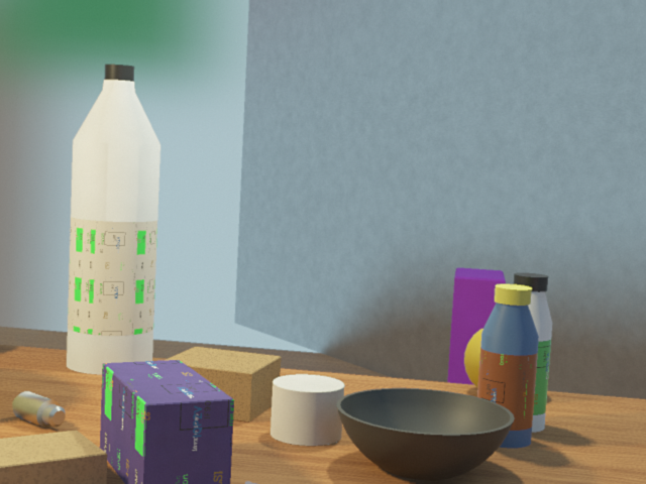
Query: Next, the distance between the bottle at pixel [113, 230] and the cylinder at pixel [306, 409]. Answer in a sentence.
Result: It comes to 31.1 cm.
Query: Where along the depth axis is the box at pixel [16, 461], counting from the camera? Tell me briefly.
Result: Approximately 67.3 cm.
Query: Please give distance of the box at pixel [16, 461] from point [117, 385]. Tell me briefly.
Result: Best guess: 9.1 cm.
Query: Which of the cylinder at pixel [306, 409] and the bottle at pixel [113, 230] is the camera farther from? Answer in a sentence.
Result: The bottle is further.
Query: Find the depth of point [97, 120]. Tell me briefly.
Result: Roughly 101.9 cm.
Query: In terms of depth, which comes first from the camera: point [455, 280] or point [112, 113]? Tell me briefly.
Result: Point [112, 113], I think.
